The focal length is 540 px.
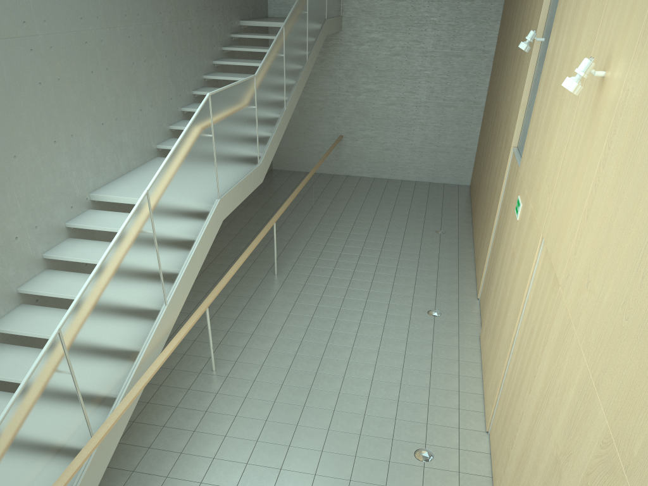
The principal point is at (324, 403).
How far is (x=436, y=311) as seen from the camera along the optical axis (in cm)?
747

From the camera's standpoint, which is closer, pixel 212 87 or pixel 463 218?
pixel 212 87

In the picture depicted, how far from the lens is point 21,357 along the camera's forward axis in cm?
484

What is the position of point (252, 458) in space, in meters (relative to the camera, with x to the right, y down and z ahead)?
(-0.67, 0.51, 5.04)

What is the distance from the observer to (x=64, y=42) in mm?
5392

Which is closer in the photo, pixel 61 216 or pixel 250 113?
pixel 61 216

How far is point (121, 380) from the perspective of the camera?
4.40 meters

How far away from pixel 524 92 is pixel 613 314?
499 cm

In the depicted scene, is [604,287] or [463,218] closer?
[604,287]

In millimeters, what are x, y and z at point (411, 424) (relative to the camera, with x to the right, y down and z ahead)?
(890, 208, 5499)

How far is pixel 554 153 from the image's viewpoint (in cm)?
413

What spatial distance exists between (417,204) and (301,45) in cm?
394

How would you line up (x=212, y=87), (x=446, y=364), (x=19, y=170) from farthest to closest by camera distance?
1. (x=212, y=87)
2. (x=446, y=364)
3. (x=19, y=170)

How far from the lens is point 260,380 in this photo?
19.8 feet

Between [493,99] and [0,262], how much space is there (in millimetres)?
8779

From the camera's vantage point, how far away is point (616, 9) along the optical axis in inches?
121

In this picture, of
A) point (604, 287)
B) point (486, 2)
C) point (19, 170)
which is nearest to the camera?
point (604, 287)

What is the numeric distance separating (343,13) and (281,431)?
993cm

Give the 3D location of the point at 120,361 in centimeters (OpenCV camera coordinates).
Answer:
(-164, -35, 434)

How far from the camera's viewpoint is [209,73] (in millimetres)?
8779

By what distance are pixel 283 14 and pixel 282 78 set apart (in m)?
4.94

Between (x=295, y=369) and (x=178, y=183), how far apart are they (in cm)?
231

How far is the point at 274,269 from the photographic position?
8.21m
